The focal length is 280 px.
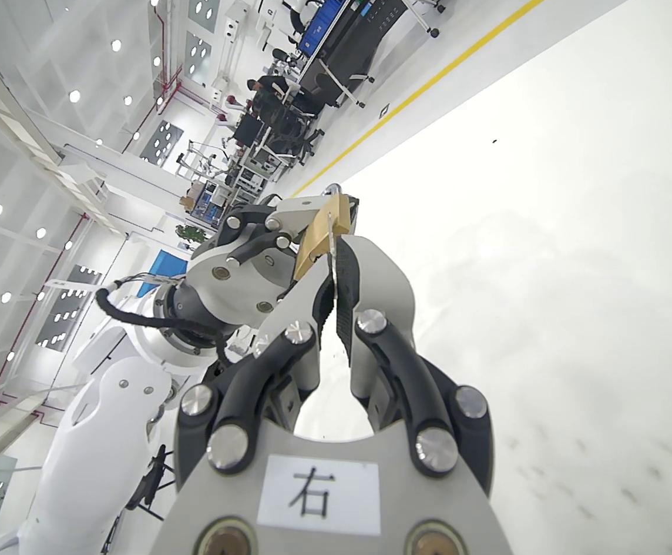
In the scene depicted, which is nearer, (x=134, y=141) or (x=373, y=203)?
(x=373, y=203)

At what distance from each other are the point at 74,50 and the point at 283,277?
5.459 metres

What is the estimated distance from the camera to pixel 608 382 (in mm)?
161

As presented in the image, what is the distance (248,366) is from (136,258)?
665.1 centimetres

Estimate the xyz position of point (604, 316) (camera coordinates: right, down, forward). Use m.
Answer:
(0.164, 0.024, 0.171)

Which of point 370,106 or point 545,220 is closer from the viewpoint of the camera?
point 545,220

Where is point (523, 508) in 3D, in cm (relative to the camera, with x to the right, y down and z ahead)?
(11.5, 14.2, 17.5)

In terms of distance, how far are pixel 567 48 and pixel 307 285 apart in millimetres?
345

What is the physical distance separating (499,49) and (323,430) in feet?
6.411

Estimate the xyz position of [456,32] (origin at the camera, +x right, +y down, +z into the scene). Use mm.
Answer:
(855, -1716, 1808)

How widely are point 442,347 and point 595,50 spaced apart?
0.292 m

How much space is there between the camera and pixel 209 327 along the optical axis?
21.4 centimetres

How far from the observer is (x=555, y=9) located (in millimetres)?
1139

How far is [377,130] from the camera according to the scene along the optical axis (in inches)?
93.08

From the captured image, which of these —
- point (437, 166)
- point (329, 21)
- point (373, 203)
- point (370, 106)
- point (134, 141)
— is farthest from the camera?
point (134, 141)

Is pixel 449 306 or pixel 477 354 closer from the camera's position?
pixel 477 354

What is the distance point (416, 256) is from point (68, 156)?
17.773ft

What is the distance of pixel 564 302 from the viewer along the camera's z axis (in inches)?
7.55

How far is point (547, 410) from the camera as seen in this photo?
18.1 centimetres

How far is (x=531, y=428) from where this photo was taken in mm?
186

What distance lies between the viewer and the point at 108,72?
396.7cm

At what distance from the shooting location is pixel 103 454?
222mm

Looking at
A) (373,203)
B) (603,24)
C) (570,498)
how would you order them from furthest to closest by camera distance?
(373,203) → (603,24) → (570,498)
